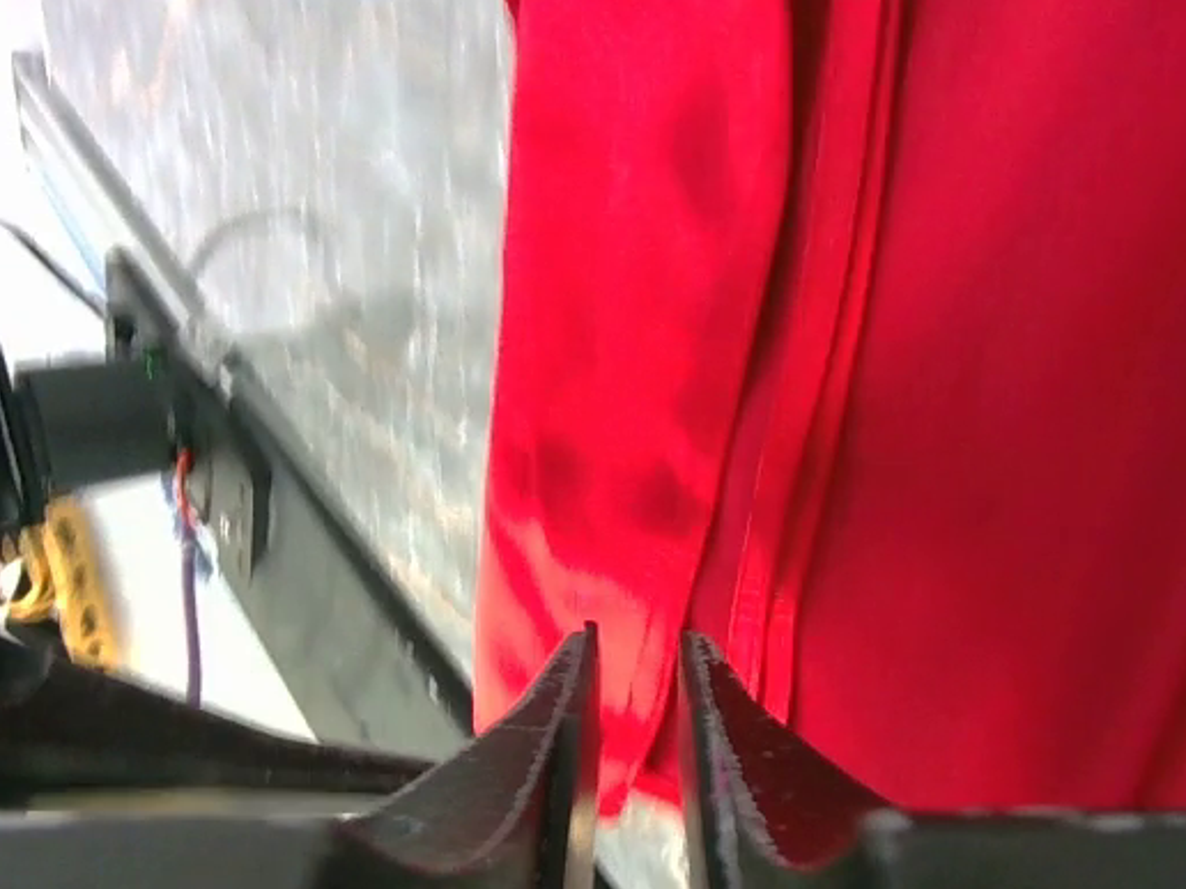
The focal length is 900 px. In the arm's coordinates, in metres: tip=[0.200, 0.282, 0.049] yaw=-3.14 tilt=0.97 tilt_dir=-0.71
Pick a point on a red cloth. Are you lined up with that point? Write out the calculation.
Red cloth: pixel (943, 366)
Spot straight below the gripper: (756, 608)
Offset right in the picture ≈ 0.031 m
Offset up in the picture ≈ 0.048 m
Picture right, in the arm's axes = (cos(yaw), sin(yaw)) = (cos(-3.14), sin(-3.14)) = (-1.000, -0.002)
Picture up, in the arm's axes = (-sin(yaw), cos(yaw)) = (0.002, -1.000)
Move = offset right × picture right + offset up × picture up = 0.031 × (-1.000, -0.002) + 0.048 × (0.002, -1.000) = (-0.031, -0.048) m
New position = tip + move = (0.200, 0.282) + (-0.031, -0.048) = (0.169, 0.234) m
Distance to move = √((-0.031)² + (-0.048)²) = 0.057 m
Lined up (within 0.02 m)? 0.057 ≥ 0.02, so no
